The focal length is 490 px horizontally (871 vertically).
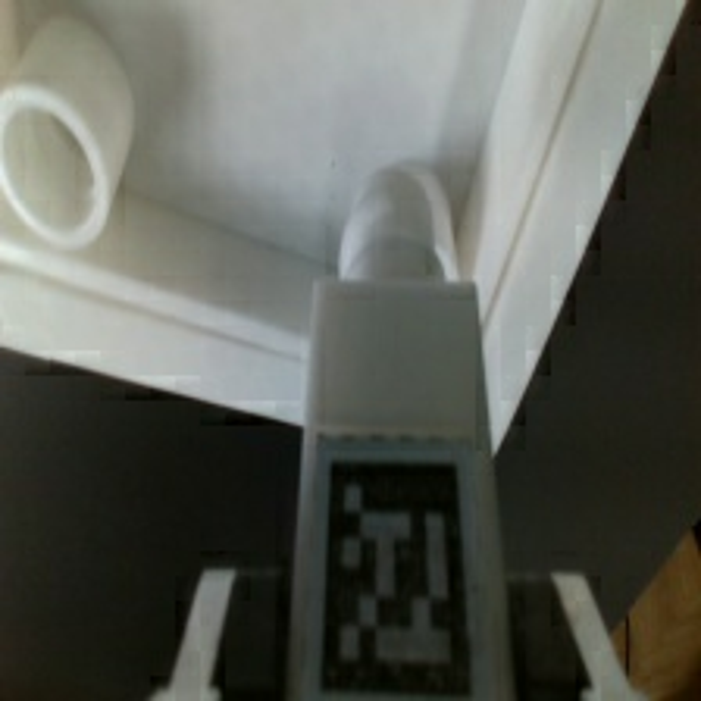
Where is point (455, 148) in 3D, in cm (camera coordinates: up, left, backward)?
(3.9, -3.5, -17.5)

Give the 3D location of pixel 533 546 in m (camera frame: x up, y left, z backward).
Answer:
(-0.064, -0.100, -0.280)

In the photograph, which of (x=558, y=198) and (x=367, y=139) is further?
(x=367, y=139)

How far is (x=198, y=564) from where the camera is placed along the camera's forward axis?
284mm

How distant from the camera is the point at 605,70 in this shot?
0.136m

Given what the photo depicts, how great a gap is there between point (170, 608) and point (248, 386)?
16.1 cm

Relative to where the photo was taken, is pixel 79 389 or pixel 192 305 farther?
pixel 79 389

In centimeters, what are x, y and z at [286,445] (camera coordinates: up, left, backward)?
(-2.8, 3.4, -24.3)

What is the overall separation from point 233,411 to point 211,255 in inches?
2.51

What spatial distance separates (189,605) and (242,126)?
19.5cm

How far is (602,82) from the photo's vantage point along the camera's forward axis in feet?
0.451

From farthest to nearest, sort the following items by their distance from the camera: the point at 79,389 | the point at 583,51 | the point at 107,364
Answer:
1. the point at 79,389
2. the point at 107,364
3. the point at 583,51

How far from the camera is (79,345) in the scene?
0.577ft

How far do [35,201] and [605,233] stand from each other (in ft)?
0.659

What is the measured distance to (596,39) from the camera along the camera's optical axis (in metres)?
0.133

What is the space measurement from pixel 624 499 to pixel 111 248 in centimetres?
25.3

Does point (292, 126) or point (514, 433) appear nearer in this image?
point (292, 126)

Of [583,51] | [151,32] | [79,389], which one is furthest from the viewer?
[79,389]

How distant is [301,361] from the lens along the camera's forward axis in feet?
0.592

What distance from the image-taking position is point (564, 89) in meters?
0.138

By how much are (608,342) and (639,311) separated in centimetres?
1.4

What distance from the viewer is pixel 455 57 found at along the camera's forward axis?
16.2 centimetres

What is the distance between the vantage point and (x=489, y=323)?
0.569ft
